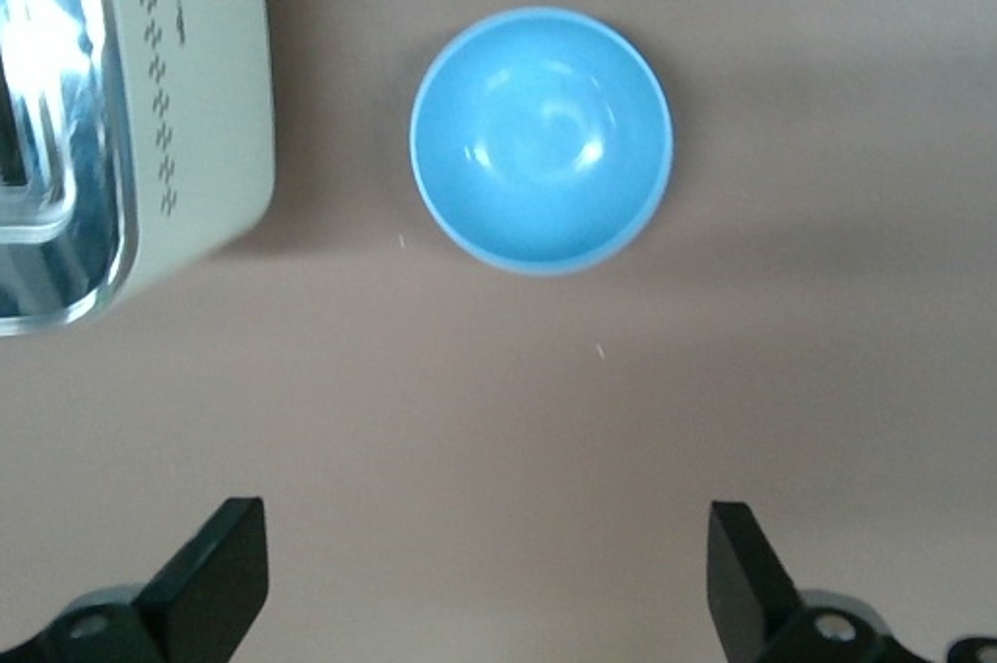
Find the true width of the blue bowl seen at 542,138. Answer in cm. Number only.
13.6
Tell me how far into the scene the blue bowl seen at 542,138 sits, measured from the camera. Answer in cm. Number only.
43.5
